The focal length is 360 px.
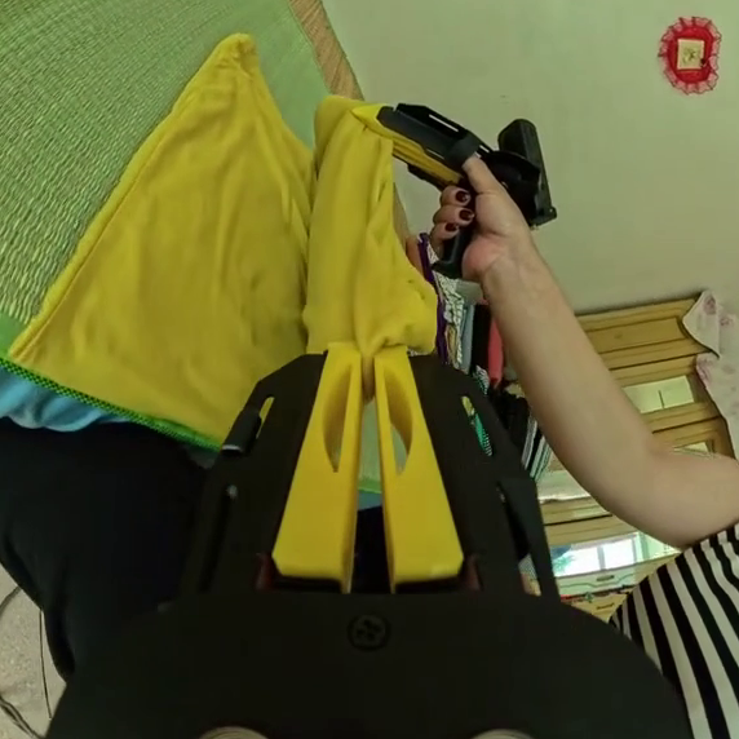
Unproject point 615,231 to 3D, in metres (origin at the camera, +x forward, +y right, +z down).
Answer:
(2.101, 1.727, -0.947)

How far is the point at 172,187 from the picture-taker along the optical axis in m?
0.38

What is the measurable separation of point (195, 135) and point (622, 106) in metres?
2.07

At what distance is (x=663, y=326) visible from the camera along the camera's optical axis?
8.644 ft

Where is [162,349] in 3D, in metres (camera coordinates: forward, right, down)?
(0.345, -0.216, -0.020)

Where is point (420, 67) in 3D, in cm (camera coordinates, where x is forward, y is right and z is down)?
(135.3, 24.3, -141.3)

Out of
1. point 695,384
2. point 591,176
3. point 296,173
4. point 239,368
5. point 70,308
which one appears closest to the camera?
point 70,308

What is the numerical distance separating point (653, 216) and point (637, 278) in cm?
73.1

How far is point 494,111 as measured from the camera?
1.51 meters

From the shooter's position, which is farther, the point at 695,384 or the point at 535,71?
the point at 695,384

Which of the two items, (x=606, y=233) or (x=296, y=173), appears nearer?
(x=296, y=173)

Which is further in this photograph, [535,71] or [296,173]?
[535,71]

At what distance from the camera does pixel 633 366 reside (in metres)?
2.61

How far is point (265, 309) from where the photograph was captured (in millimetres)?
548

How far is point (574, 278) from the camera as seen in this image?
2.61 meters

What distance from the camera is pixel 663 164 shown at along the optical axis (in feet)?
5.05

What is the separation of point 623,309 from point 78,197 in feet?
12.18

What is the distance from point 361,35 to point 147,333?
1729mm

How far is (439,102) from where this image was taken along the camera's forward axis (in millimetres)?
1508

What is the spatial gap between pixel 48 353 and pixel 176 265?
19.1 centimetres

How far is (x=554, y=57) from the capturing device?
1179 mm

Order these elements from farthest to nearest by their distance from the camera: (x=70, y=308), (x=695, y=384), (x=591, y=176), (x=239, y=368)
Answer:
(x=695, y=384), (x=591, y=176), (x=239, y=368), (x=70, y=308)

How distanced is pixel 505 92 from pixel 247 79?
1489 mm
